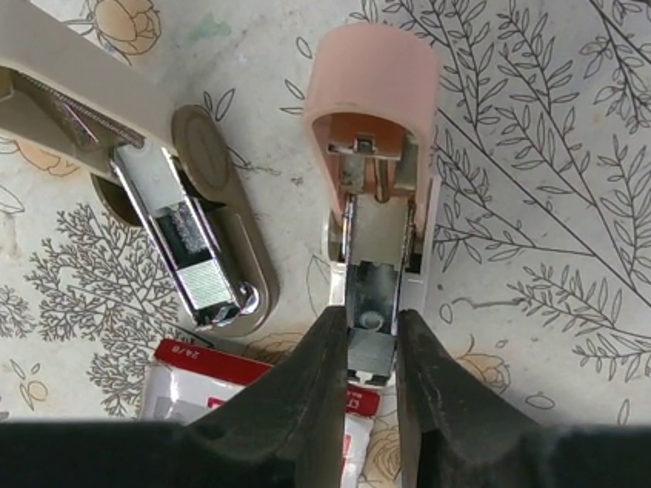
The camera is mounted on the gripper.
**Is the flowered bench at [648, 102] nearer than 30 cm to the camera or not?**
yes

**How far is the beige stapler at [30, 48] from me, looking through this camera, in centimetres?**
11.0 cm

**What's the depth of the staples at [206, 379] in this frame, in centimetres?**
17.6 cm

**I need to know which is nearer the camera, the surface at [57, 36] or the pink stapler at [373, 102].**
the pink stapler at [373, 102]

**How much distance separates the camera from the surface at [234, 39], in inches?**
6.5 in

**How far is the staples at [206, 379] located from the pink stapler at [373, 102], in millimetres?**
112 mm

